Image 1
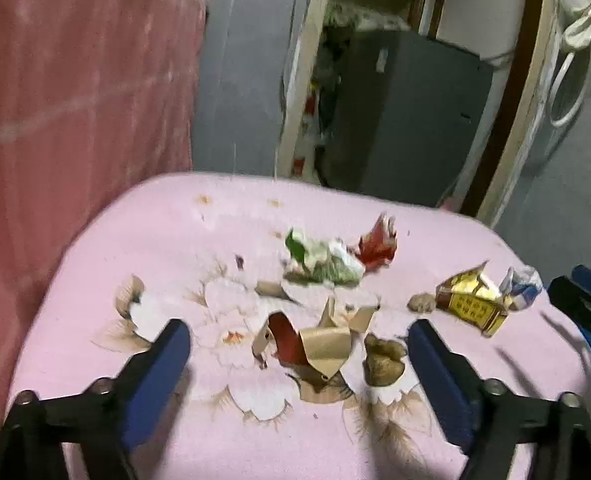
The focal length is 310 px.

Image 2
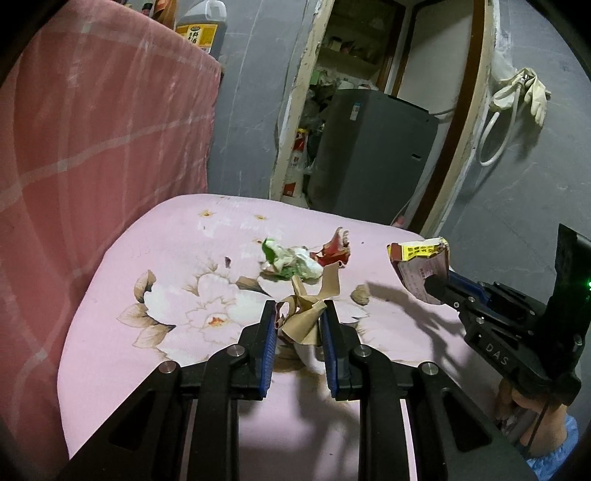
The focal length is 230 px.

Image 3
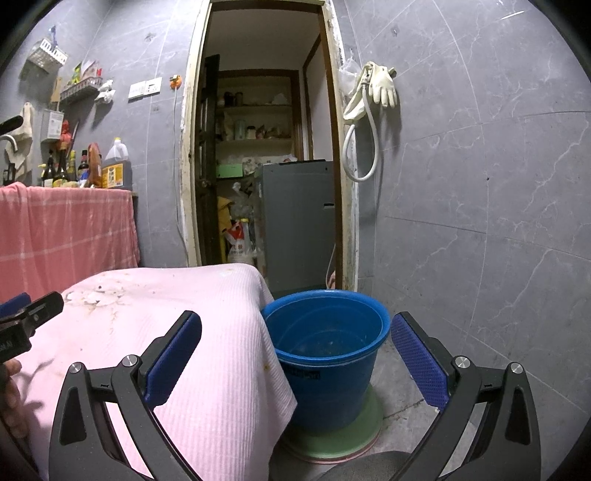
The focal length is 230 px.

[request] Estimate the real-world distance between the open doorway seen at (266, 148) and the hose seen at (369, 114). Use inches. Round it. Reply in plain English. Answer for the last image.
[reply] Straight-line distance, the open doorway seen at (266, 148) to the hose seen at (369, 114): 59 in.
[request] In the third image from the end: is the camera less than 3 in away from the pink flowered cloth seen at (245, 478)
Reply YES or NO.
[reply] NO.
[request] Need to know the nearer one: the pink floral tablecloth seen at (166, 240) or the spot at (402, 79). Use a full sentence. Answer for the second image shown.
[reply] Between the pink floral tablecloth seen at (166, 240) and the spot at (402, 79), the one more in the foreground is the pink floral tablecloth seen at (166, 240).
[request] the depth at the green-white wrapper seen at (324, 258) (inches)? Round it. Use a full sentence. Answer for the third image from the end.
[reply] The green-white wrapper seen at (324, 258) sits 8 in from the camera.
